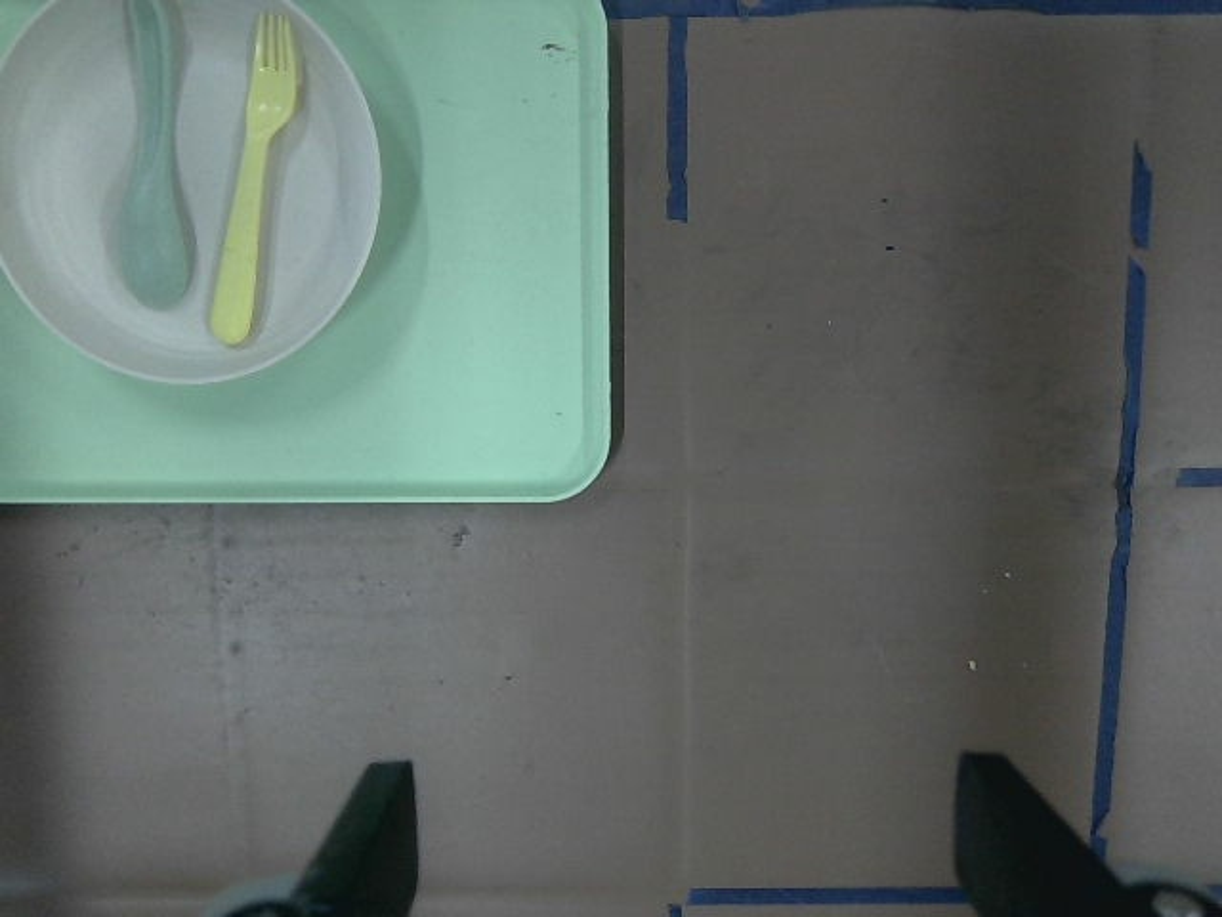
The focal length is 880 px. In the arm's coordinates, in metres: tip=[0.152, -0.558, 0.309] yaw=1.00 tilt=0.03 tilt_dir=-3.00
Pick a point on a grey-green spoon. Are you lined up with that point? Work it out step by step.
Grey-green spoon: at (155, 234)
Going straight down, the gripper lands at: (651, 525)
Offset right in the picture: about -0.249 m
Offset up in the picture: about 0.155 m
Picture right, in the arm's axes = (cos(yaw), sin(yaw)) = (cos(1.00), sin(1.00)) = (0.540, 0.841)
Picture up, in the arm's axes = (-sin(yaw), cos(yaw)) = (-0.841, 0.540)
Move = offset right * picture right + offset up * picture up = -0.249 * (0.540, 0.841) + 0.155 * (-0.841, 0.540) = (-0.265, -0.126) m
Goal = tip + move = (0.152, -0.558) + (-0.265, -0.126) = (-0.113, -0.684) m
Length of the move = sqrt((-0.265)^2 + (-0.126)^2) = 0.293 m
Lined up (within 0.02 m)? 0.293 >= 0.02, so no
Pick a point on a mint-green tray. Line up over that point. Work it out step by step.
Mint-green tray: at (455, 383)
Going straight down, the gripper lands at: (651, 525)
Offset right in the picture: about -0.100 m
Offset up in the picture: about 0.077 m
Picture right, in the arm's axes = (cos(yaw), sin(yaw)) = (cos(1.00), sin(1.00)) = (0.540, 0.841)
Picture up, in the arm's axes = (-sin(yaw), cos(yaw)) = (-0.841, 0.540)
Move = offset right * picture right + offset up * picture up = -0.100 * (0.540, 0.841) + 0.077 * (-0.841, 0.540) = (-0.119, -0.043) m
Goal = tip + move = (0.152, -0.558) + (-0.119, -0.043) = (0.033, -0.601) m
Length of the move = sqrt((-0.119)^2 + (-0.043)^2) = 0.127 m
Lined up already (within 0.02 m)? 0.127 >= 0.02, so no
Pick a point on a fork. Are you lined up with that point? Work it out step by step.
Fork: at (273, 71)
Going straight down, the gripper lands at: (651, 525)
Offset right in the picture: about -0.182 m
Offset up in the picture: about 0.231 m
Picture right, in the arm's axes = (cos(yaw), sin(yaw)) = (cos(1.00), sin(1.00)) = (0.540, 0.841)
Picture up, in the arm's axes = (-sin(yaw), cos(yaw)) = (-0.841, 0.540)
Move = offset right * picture right + offset up * picture up = -0.182 * (0.540, 0.841) + 0.231 * (-0.841, 0.540) = (-0.293, -0.028) m
Goal = tip + move = (0.152, -0.558) + (-0.293, -0.028) = (-0.141, -0.586) m
Length of the move = sqrt((-0.293)^2 + (-0.028)^2) = 0.294 m
Lined up (within 0.02 m)? 0.294 >= 0.02, so no
